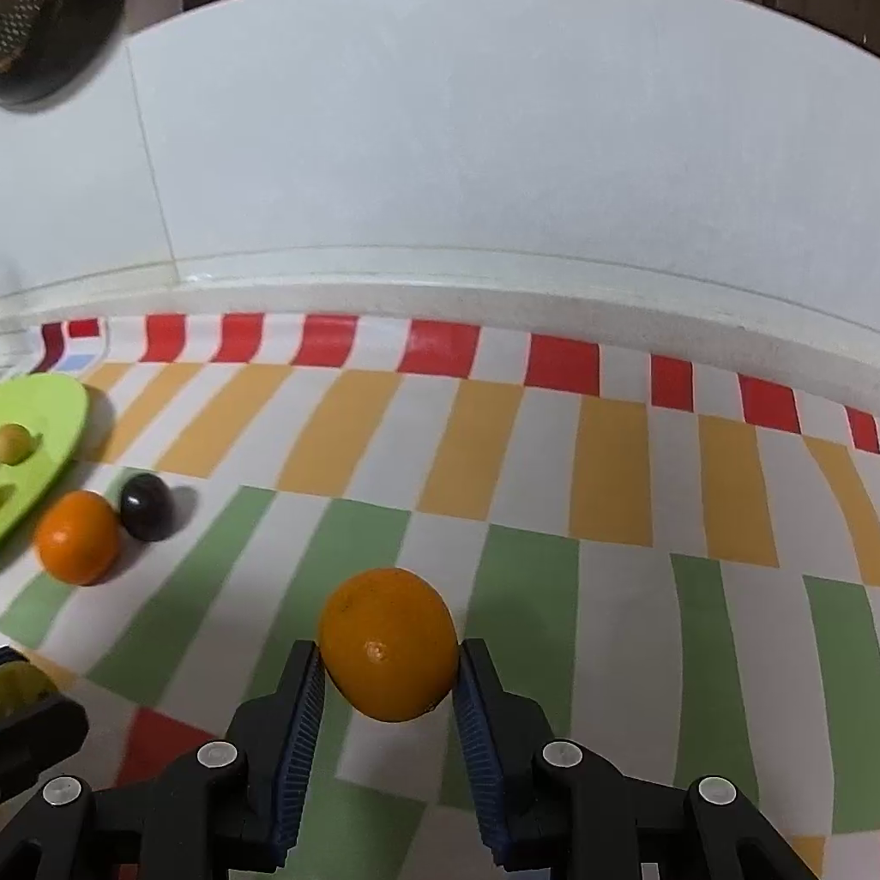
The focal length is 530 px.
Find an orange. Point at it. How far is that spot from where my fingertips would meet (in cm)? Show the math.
Where the fingertips would meet: pixel (392, 659), depth ≈ 12.9 cm
Orange: pixel (388, 643), depth ≈ 10.5 cm
Forward = object depth - fingertip depth = 10.5 - 12.9 = -2.4 cm
Right of the fingertips ≈ -0.1 cm
Down from the fingertips ≈ -1.0 cm
Distance = sqrt(forward^2 + right^2 + down^2) = sqrt((-2.4)^2 + (-0.1)^2 + (-1.0)^2) = 2.6 cm
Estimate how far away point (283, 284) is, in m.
0.32
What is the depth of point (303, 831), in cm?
13.6
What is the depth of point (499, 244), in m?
0.28
